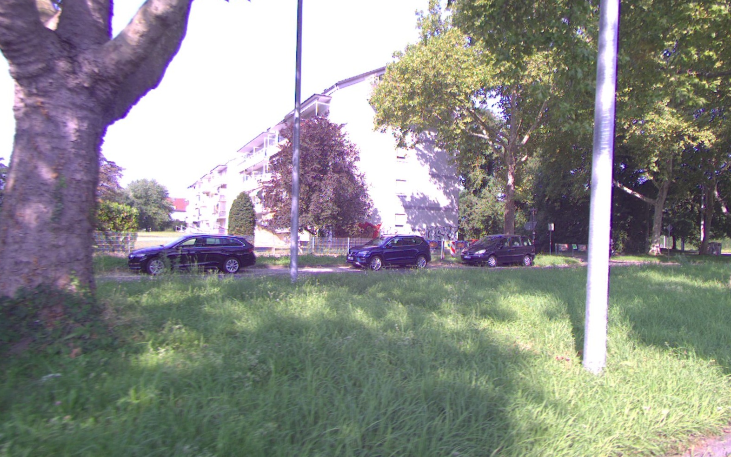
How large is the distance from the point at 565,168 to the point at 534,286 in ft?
123

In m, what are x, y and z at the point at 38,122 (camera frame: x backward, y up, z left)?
(-4.09, 0.90, 2.88)

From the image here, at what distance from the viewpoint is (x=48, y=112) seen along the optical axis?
4.09 metres

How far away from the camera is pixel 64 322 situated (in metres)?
4.13

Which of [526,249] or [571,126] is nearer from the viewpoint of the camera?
[571,126]

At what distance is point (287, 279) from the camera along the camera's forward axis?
969cm

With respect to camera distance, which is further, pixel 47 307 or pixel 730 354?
pixel 730 354

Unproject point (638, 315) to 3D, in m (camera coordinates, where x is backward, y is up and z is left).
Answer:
(-6.18, -1.15, -3.72)

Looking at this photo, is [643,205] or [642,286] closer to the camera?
[642,286]

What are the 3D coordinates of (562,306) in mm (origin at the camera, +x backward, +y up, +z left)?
(-6853, -1125, -2980)

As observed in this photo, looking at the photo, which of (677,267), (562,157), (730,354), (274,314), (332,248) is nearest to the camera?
(730,354)

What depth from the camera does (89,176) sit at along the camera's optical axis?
449cm

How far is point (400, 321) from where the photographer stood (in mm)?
5590

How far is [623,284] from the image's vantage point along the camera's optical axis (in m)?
10.1

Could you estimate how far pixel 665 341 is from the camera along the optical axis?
5.11 m

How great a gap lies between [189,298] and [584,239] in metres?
47.6

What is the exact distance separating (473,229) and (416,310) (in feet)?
182

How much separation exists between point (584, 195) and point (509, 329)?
46.4 m

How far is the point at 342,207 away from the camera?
31.1 m

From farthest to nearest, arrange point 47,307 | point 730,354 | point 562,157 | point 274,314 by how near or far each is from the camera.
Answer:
point 562,157
point 274,314
point 730,354
point 47,307

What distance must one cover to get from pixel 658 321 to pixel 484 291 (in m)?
2.89

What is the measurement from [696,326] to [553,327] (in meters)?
2.30

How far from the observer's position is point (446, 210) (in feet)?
134
